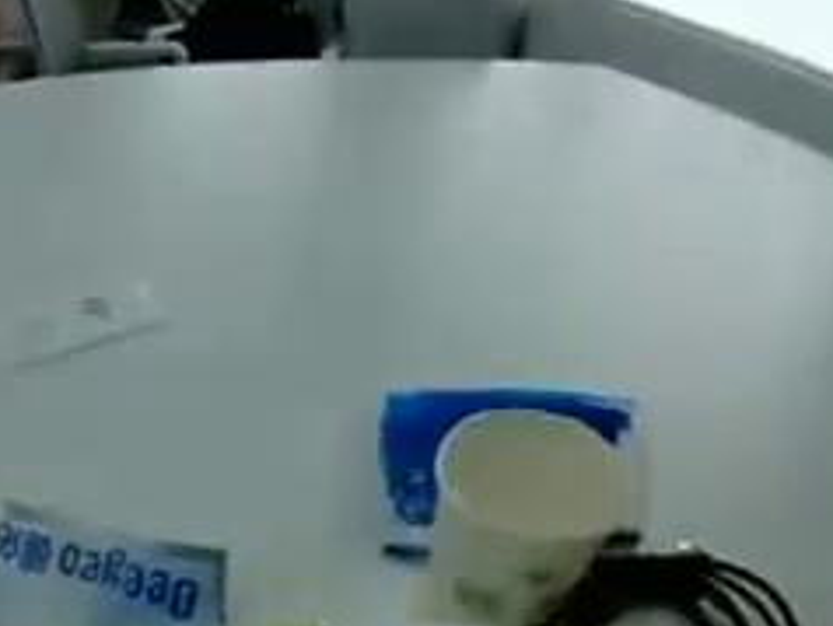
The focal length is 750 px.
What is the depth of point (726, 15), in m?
2.095
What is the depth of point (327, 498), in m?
0.325
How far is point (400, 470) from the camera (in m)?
0.335
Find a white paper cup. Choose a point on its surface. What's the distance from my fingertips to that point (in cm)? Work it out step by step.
Where the fingertips would meet: pixel (453, 560), depth ≈ 12.4 cm
White paper cup: pixel (533, 487), depth ≈ 26.3 cm
Ahead = object depth − fingertip depth = 26.3 − 12.4 = 13.9 cm
Right of the fingertips ≈ 2.6 cm
Down from the fingertips ≈ 2.7 cm
Total distance = √(ahead² + right² + down²) = √(13.9² + 2.6² + 2.7²) = 14.4 cm
